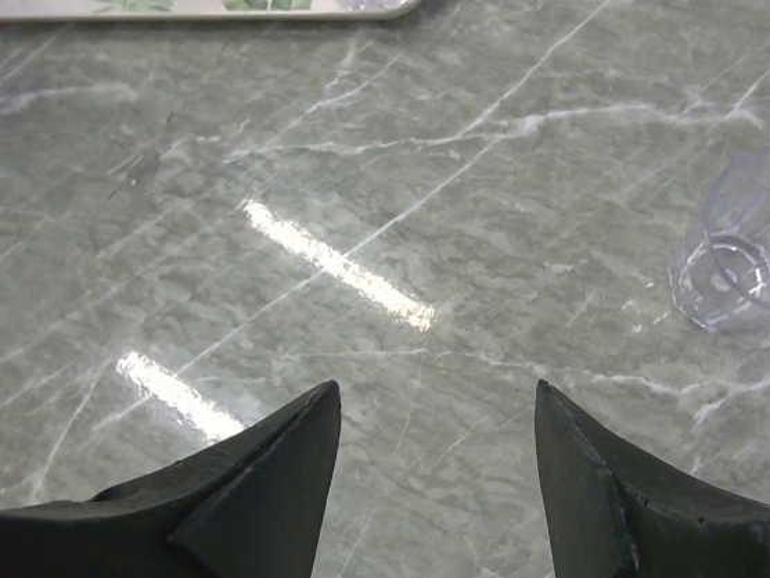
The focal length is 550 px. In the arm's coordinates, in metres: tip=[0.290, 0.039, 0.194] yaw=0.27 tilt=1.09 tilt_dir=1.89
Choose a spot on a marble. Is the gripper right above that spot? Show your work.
Marble: at (432, 208)
Spot straight below the gripper: (476, 424)
Error right in the image ≈ -0.028 m
Error up in the image ≈ 0.142 m
Image right, in the arm's axes = (cos(yaw), sin(yaw)) = (cos(0.27), sin(0.27)) = (0.964, 0.267)
Image up, in the arm's axes = (-sin(yaw), cos(yaw)) = (-0.267, 0.964)
Move = error right × image right + error up × image up = -0.028 × (0.964, 0.267) + 0.142 × (-0.267, 0.964) = (-0.065, 0.129) m
Target = tip + move = (0.290, 0.039) + (-0.065, 0.129) = (0.225, 0.168) m
Length of the move = √((-0.065)² + 0.129²) = 0.144 m
Lined up (within 0.02 m)? 0.144 ≥ 0.02, so no
